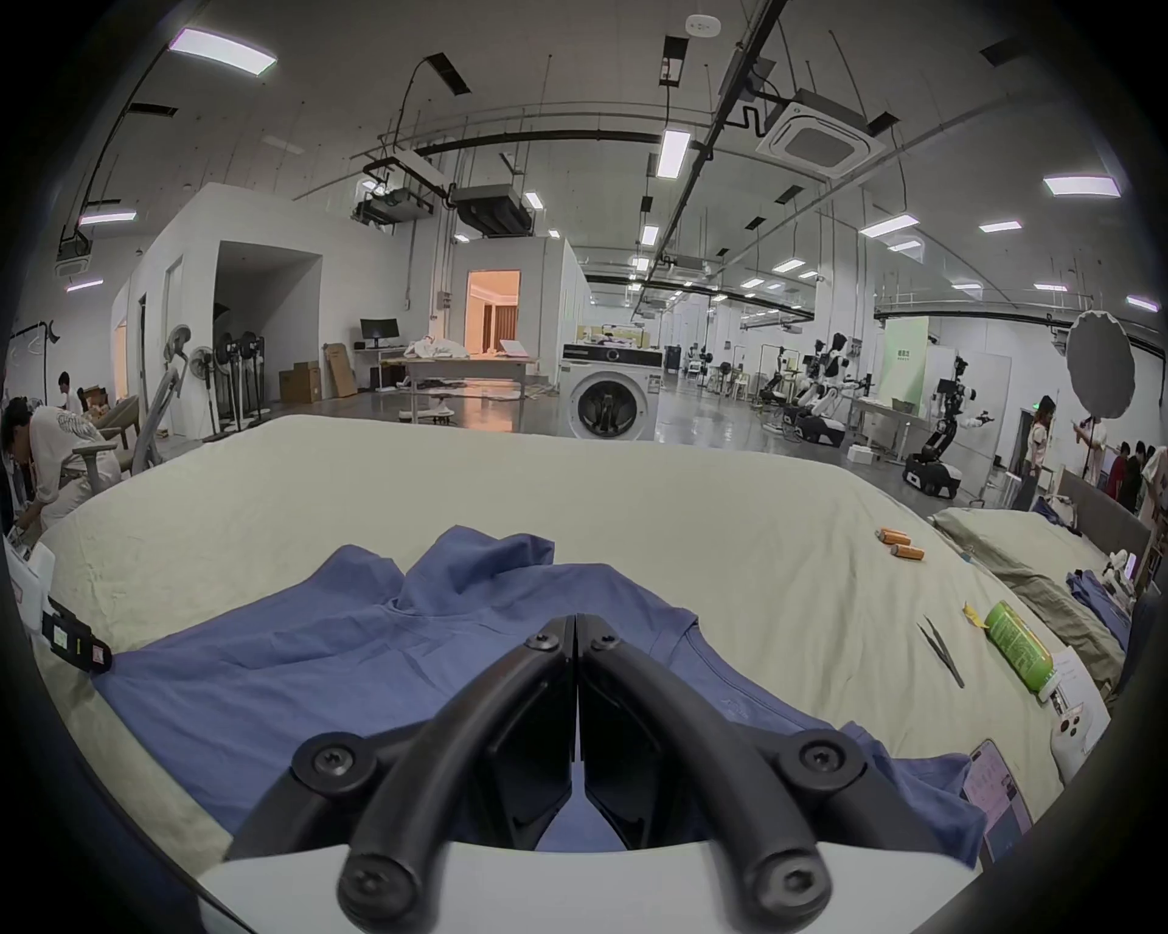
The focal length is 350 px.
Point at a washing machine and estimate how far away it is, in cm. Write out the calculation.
Position in the image: (610, 387)
Opposite edges: (559, 388), (659, 396)
Size in pixels = sqrt((659 - 559)^2 + (396 - 388)^2) = 100 px
Physical size ≈ 58.5 cm
Distance = focal length * physical size / size in pixels = 350 * 58.5 / 100 = 204.8 cm
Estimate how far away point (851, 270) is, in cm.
468.7
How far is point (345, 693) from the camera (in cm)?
19.2
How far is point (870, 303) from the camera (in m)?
4.77
